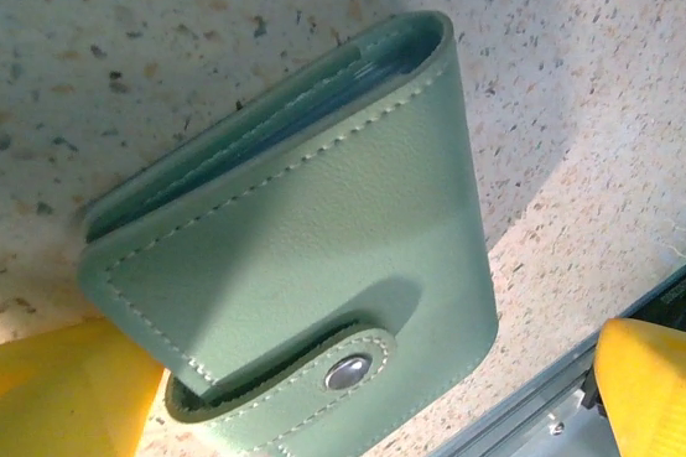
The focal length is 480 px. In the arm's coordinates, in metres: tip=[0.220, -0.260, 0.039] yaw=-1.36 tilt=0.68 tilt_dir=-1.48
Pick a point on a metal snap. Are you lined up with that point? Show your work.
Metal snap: pixel (347, 372)
Going straight down, the gripper lands at: (363, 325)
Error right in the image: about -0.004 m
Error up in the image: about -0.011 m
Image right, in the arm's axes = (cos(yaw), sin(yaw)) = (cos(-1.36), sin(-1.36)) = (0.209, -0.978)
Image up, in the arm's axes = (-sin(yaw), cos(yaw)) = (0.978, 0.209)
Move = error right * image right + error up * image up = -0.004 * (0.209, -0.978) + (-0.011) * (0.978, 0.209) = (-0.012, 0.002) m
Target = tip + move = (0.220, -0.260) + (-0.012, 0.002) = (0.208, -0.258) m
Distance to move = sqrt((-0.012)^2 + 0.002^2) = 0.012 m
Lined up (within 0.02 m)? 0.012 < 0.02, so yes
